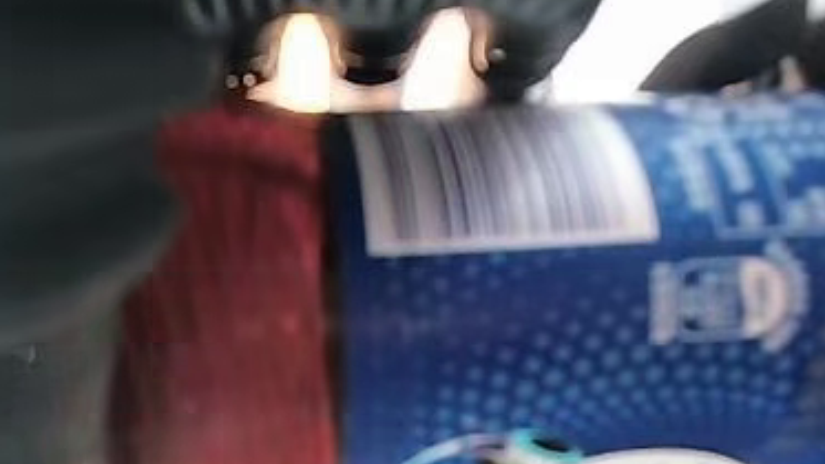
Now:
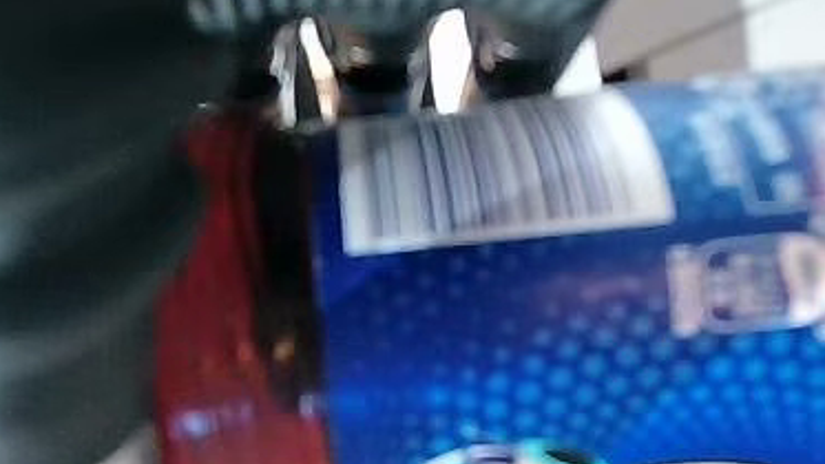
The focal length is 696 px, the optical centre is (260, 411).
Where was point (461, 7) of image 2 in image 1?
on the gripper
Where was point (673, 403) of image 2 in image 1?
moved
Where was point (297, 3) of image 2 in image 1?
on the gripper
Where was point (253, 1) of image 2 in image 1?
on the gripper
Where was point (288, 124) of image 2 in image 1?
on the gripper
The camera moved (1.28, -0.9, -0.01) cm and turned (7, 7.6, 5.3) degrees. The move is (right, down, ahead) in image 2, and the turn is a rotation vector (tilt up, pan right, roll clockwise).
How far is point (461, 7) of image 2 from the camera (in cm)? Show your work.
In image 1: it moves with the camera, so can't triangulate
Depth ~ 7.9 cm
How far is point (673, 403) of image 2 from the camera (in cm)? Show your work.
In image 1: it moved, so can't triangulate
Depth ~ 7.7 cm
